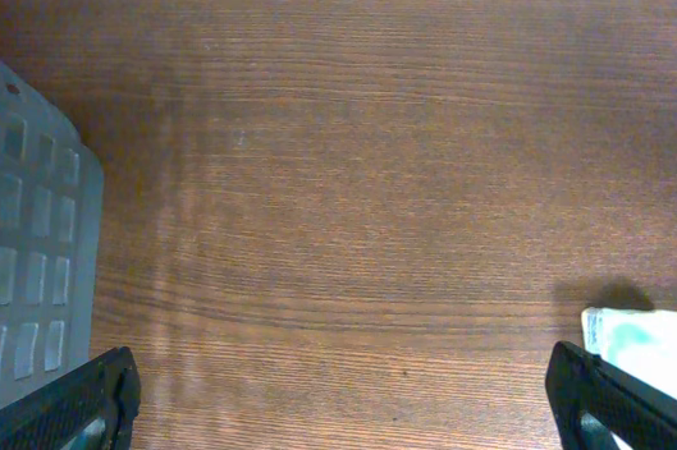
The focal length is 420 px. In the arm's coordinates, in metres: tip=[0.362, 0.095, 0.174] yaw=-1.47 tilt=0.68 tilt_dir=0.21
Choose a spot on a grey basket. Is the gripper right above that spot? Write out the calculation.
Grey basket: at (18, 174)
Going straight down, the gripper lands at: (368, 333)
Error right in the picture ~ -0.180 m
Error up in the picture ~ 0.082 m
Picture right, in the arm's axes = (cos(yaw), sin(yaw)) = (cos(-1.47), sin(-1.47)) = (0.101, -0.995)
Picture up, in the arm's axes = (-sin(yaw), cos(yaw)) = (0.995, 0.101)
Move = error right * picture right + error up * picture up = -0.180 * (0.101, -0.995) + 0.082 * (0.995, 0.101) = (0.063, 0.187) m
Goal = tip + move = (0.362, 0.095) + (0.063, 0.187) = (0.425, 0.282) m
Distance to move = sqrt(0.063**2 + 0.187**2) = 0.197 m
Lined up (within 0.02 m)? 0.197 >= 0.02, so no
